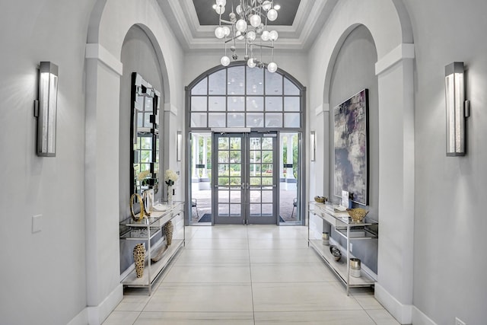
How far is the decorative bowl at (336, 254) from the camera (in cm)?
412.9
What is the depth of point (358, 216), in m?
3.46
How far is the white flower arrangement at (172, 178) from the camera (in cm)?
478.5
